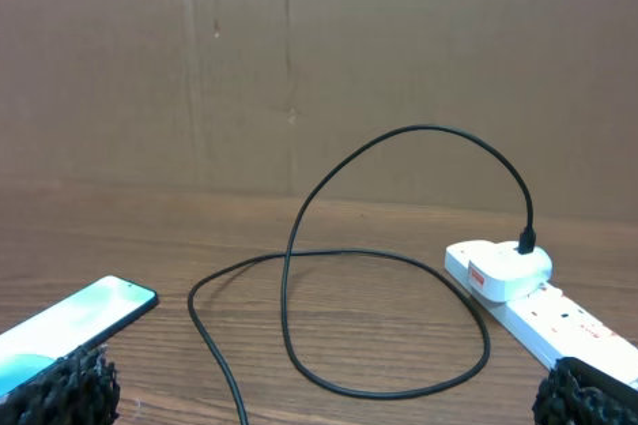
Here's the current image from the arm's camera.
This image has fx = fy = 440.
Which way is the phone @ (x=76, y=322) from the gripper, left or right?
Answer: Left
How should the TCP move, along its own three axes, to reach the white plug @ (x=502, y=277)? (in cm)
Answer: Right by 13.8 centimetres, down by 12.9 centimetres, forward by 24.5 centimetres
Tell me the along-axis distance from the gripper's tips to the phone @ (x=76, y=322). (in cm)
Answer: Approximately 23.4 centimetres
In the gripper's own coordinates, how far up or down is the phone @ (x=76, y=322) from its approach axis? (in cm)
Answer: Down by 17.0 centimetres
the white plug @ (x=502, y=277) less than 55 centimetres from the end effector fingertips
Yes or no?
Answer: Yes
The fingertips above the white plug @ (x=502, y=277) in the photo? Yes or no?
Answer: No
